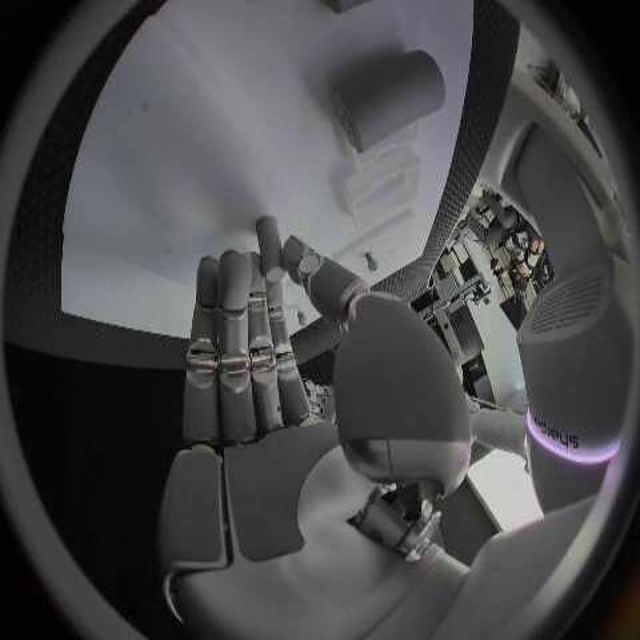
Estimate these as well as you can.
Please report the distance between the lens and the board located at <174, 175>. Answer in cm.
~7.0cm
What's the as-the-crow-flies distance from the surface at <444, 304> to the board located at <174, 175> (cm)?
~149.9cm
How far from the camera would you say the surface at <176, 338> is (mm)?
~215mm
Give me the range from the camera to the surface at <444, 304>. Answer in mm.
~1135mm
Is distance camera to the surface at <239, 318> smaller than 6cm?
no
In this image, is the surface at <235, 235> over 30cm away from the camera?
no
